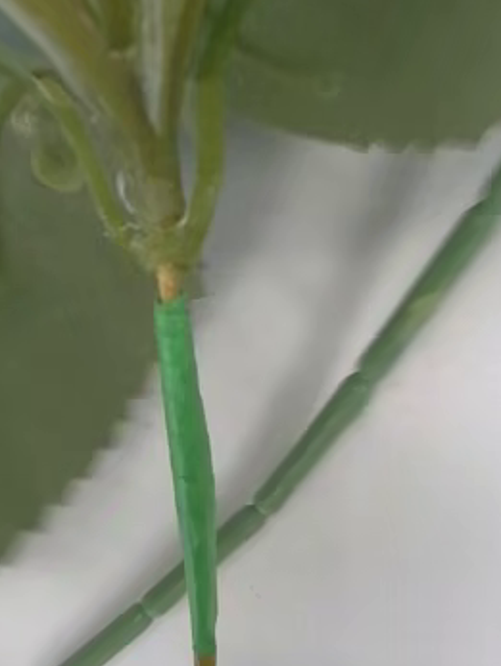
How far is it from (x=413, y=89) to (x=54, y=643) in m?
0.123

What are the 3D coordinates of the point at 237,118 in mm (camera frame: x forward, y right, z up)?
(117, -2, 33)

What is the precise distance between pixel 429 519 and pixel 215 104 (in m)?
0.082

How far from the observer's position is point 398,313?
0.417ft

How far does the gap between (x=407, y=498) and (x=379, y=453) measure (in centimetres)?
1.0

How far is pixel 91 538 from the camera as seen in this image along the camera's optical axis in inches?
5.58

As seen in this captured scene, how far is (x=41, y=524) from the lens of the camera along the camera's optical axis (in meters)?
0.141

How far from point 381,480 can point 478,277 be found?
0.040 metres

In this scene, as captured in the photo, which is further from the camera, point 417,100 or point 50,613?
point 50,613

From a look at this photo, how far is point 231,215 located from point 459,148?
0.122 feet

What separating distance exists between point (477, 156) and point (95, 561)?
100 mm

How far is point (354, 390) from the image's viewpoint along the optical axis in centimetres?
13.0

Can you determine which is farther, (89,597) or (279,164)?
(89,597)

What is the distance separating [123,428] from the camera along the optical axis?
0.132 m

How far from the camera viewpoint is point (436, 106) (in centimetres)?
11.2

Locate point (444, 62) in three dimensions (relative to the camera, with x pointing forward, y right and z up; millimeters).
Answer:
(109, 28, 39)

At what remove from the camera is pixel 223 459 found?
0.136 metres

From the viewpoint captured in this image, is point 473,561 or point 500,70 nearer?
point 500,70

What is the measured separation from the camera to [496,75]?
0.111 m

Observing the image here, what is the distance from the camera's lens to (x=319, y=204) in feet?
0.403

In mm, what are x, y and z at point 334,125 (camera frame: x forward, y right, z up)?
(115, 13, 31)
